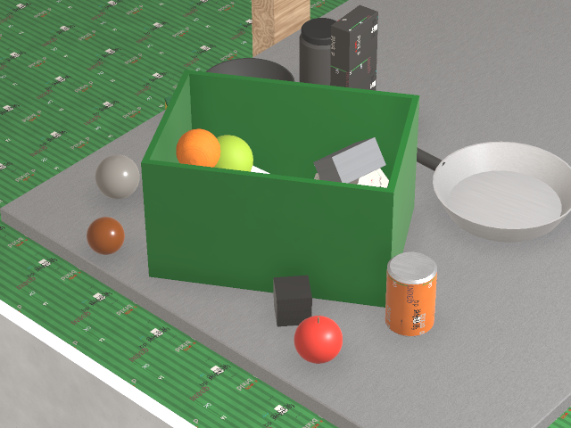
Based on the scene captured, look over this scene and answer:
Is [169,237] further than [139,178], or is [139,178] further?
[139,178]

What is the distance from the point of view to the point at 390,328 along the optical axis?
259.1 cm

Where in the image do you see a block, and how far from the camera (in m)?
(351,162), 2.651 m

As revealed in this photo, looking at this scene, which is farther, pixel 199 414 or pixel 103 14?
pixel 103 14

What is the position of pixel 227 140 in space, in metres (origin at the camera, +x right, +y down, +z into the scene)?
(-0.090, -0.115, 2.690)

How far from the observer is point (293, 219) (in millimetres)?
2572

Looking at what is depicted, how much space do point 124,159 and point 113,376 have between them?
620mm

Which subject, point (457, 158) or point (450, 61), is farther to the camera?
point (450, 61)

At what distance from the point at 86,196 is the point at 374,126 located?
499mm

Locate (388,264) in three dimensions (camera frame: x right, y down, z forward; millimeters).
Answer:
(152, 74, 2551)

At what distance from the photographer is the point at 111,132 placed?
4.340 meters

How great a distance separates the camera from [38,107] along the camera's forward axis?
14.539 feet

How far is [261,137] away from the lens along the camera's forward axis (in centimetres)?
280.5

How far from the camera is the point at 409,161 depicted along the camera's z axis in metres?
2.667

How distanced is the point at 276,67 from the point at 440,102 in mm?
301

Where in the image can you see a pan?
[502,189]

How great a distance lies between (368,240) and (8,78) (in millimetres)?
2189

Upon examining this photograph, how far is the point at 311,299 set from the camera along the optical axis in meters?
2.578

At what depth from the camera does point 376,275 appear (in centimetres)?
260.5
